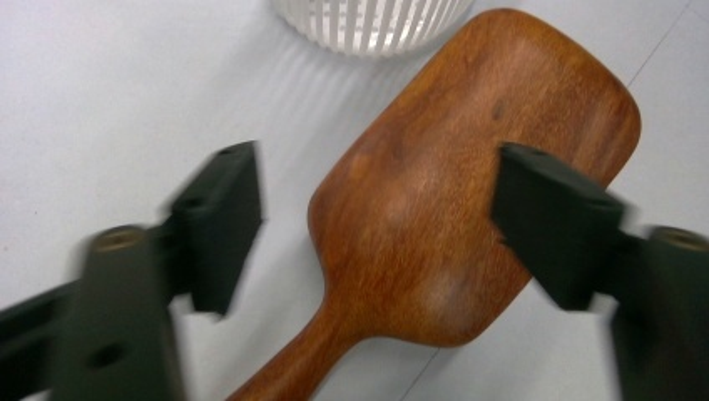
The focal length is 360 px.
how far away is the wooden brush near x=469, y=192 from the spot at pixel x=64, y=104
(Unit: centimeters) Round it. ~18 centimeters
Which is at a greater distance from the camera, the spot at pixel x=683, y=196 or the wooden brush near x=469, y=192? the spot at pixel x=683, y=196
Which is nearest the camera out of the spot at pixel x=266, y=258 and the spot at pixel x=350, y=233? the spot at pixel x=350, y=233
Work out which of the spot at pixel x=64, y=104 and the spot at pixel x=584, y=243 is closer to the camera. the spot at pixel x=584, y=243
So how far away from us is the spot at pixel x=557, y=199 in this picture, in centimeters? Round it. ~8 centimeters
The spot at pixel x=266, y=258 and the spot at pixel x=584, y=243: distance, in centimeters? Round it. ~12 centimeters
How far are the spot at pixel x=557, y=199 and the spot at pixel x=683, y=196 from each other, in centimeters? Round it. ~16 centimeters
